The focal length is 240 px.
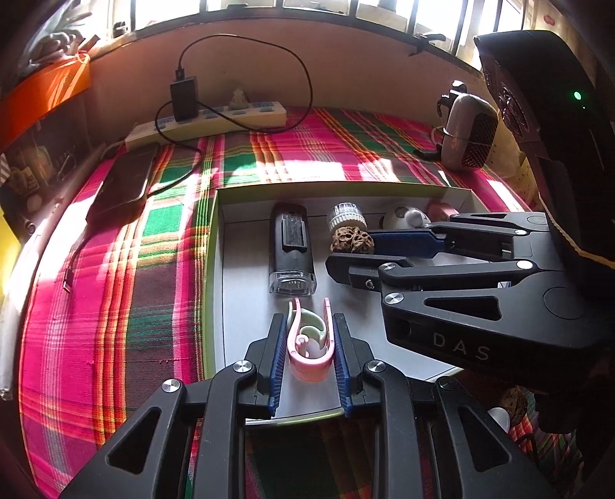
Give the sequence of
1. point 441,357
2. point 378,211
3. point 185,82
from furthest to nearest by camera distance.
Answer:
1. point 185,82
2. point 378,211
3. point 441,357

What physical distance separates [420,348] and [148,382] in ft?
0.466

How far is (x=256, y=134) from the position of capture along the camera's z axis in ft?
0.973

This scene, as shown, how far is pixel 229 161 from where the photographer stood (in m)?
0.243

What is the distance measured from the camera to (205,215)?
0.186m

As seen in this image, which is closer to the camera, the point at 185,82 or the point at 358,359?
the point at 358,359

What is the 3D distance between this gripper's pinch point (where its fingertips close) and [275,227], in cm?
6.5

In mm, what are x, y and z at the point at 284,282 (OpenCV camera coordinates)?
(-13, 12, 133)

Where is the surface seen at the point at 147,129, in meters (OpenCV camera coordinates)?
(-0.250, -0.204, 0.264)

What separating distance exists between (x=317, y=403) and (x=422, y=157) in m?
0.361

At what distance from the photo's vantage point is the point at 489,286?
0.228 feet

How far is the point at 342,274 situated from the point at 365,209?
0.262 ft

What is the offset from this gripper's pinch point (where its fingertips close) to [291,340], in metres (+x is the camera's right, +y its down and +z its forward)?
(-0.008, 0.004, -0.020)

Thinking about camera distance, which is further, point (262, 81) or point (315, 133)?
point (262, 81)

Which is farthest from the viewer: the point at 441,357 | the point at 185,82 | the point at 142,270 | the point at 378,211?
the point at 185,82

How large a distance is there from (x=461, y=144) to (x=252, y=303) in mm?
347

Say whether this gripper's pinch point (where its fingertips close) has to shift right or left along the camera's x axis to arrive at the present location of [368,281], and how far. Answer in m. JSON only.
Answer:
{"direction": "right", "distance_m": 0.030}

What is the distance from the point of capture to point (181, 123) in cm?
27.2

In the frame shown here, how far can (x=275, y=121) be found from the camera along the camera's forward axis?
1.007 ft

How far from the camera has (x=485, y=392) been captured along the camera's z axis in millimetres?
113

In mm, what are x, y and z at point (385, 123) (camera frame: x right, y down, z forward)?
(157, -278, 403)

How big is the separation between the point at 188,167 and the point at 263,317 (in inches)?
8.07

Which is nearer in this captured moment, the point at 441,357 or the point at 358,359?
the point at 441,357

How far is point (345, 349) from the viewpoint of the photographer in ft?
0.294

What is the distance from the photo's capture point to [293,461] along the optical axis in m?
0.089

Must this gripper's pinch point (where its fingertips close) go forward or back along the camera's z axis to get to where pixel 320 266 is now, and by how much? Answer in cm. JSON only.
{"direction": "forward", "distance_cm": 3.3}

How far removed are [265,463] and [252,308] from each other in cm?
9.2
